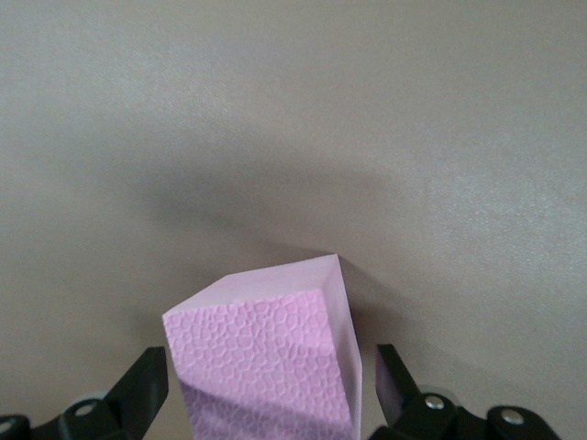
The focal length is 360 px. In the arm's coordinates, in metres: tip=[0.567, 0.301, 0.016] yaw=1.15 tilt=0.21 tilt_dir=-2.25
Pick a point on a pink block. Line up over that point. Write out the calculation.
Pink block: pixel (266, 362)
Spot straight below the gripper: (272, 350)
Offset right in the picture ≈ 0.010 m
Offset up in the picture ≈ 0.015 m (as if seen from straight overhead; perspective puts the point's pixel below the landing spot)
Picture right, in the arm's axes = (cos(yaw), sin(yaw)) = (cos(1.15), sin(1.15)) = (0.408, 0.913)
Picture up, in the arm's axes = (-sin(yaw), cos(yaw)) = (-0.913, 0.408)
Move = offset right · picture right + offset up · picture up = 0.010 · (0.408, 0.913) + 0.015 · (-0.913, 0.408) = (-0.010, 0.015) m
Target = tip + move = (0.567, 0.301) + (-0.010, 0.015) = (0.557, 0.316) m
Length of the move = √((-0.010)² + 0.015²) = 0.018 m
Lined up to begin with (within 0.02 m)? 0.018 < 0.02, so yes
